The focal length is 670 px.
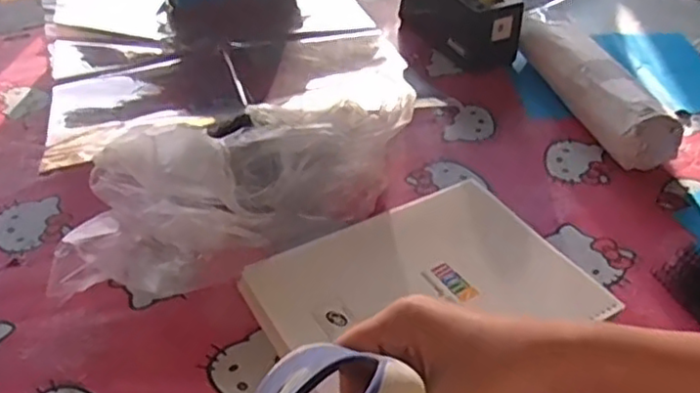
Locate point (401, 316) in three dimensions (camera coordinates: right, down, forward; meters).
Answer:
(0.025, 0.059, 0.332)

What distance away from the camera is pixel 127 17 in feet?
3.762

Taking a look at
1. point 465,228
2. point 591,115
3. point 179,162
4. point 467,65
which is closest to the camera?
point 179,162

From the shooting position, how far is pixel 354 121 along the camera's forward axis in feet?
2.240

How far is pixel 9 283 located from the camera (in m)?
0.623

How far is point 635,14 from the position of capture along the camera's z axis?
1070mm

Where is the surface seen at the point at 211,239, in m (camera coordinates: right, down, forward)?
(-0.122, 0.037, 0.590)

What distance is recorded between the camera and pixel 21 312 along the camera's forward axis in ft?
1.953

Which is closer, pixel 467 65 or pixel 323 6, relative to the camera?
pixel 467 65

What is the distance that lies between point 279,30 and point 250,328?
0.645 metres

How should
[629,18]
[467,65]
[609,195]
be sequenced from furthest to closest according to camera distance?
[629,18], [467,65], [609,195]

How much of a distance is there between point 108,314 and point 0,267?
137 millimetres

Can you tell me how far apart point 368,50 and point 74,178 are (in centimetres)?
46.4

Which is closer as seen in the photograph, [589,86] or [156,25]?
[589,86]

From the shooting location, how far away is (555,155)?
2.533ft

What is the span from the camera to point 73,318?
0.586 m

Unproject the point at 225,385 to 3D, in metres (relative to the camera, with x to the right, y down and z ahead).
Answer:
(-0.099, 0.150, 0.533)

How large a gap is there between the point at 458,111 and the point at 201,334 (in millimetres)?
432

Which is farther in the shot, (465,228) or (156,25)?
(156,25)

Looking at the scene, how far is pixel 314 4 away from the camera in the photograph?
1143 mm

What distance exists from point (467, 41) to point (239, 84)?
32.7 centimetres

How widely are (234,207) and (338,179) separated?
5.31 inches

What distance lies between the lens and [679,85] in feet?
2.967
